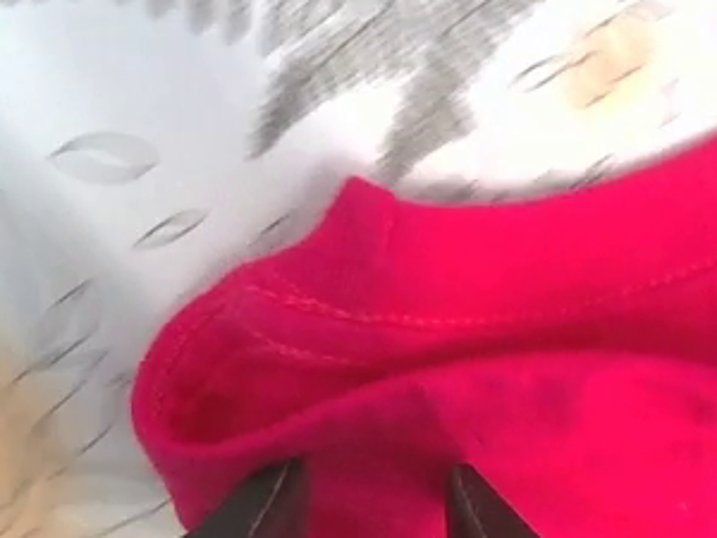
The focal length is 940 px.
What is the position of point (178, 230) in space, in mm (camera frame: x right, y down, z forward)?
(-26, -5, 139)

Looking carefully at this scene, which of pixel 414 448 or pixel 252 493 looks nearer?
pixel 252 493

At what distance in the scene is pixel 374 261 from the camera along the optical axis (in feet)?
0.459

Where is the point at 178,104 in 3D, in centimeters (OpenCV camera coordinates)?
(-2.5, -2.3, 13.5)

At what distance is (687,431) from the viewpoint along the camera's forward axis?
0.148 meters

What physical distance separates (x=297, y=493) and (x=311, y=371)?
0.73 inches

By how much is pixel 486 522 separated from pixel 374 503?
0.129 ft

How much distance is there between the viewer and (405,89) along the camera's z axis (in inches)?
5.47

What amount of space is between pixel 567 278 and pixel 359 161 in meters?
0.037

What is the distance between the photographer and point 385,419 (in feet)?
0.463

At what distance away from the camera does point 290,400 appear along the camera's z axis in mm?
143

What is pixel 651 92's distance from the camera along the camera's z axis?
144 mm

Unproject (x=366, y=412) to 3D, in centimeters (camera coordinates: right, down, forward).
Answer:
(0.1, 2.2, 14.0)

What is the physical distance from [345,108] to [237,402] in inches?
1.83

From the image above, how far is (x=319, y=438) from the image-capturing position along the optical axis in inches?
5.56

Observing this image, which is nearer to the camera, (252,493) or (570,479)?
(252,493)

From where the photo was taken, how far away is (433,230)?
0.141 metres

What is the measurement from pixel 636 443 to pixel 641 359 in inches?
0.56

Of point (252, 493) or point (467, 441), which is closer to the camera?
point (252, 493)

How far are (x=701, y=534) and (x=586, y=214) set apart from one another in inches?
2.35

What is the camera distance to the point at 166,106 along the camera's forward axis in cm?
13.5
